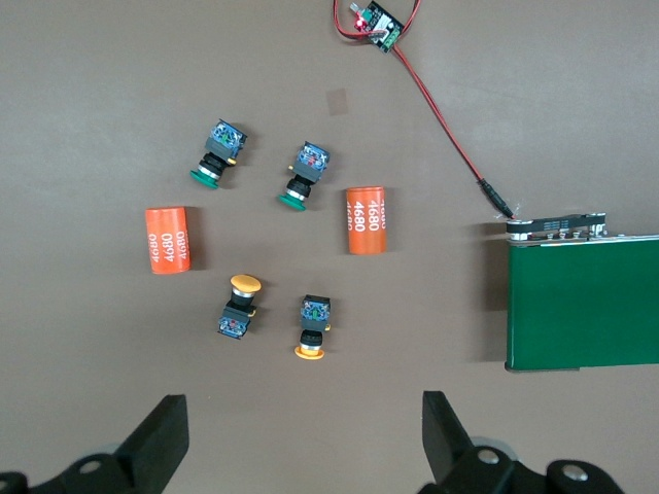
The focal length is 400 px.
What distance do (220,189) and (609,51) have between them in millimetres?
493

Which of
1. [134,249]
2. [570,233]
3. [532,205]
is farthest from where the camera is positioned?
[134,249]

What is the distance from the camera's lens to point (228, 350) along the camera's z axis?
552 mm

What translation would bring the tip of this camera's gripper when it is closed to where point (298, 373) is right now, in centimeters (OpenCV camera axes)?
(-3.8, 10.7, 39.0)

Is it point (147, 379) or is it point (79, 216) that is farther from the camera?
point (147, 379)

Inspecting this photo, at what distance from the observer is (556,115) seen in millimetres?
477

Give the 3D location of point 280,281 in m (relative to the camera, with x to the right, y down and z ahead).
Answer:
(-0.069, 0.040, 0.532)

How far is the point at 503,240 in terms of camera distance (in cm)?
50.8

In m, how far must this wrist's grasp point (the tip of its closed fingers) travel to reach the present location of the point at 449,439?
0.066

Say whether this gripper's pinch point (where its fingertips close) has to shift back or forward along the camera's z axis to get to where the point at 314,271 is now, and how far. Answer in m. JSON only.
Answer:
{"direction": "forward", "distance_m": 0.364}

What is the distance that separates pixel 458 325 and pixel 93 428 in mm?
548

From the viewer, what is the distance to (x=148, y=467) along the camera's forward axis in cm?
11.8

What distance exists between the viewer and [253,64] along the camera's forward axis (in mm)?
481

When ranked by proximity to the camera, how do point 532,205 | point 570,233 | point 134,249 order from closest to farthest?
point 570,233
point 532,205
point 134,249

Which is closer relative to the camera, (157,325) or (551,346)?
(551,346)

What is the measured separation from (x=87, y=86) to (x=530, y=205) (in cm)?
57.4

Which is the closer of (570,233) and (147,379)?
(570,233)

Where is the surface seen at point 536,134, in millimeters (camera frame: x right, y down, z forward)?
(248, -143, 482)

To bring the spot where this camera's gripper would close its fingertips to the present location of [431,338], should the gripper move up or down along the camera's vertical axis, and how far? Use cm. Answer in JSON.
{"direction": "down", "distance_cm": 5.4}

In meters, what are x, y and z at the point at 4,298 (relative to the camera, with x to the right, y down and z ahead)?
(-0.455, 0.066, 0.548)

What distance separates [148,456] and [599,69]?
577mm

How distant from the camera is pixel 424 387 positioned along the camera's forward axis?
550 millimetres

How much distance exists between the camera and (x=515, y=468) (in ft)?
0.331

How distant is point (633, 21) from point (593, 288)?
1.015 ft

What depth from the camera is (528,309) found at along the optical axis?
45.4 centimetres

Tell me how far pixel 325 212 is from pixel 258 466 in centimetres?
38.7

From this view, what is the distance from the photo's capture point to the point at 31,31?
481 mm
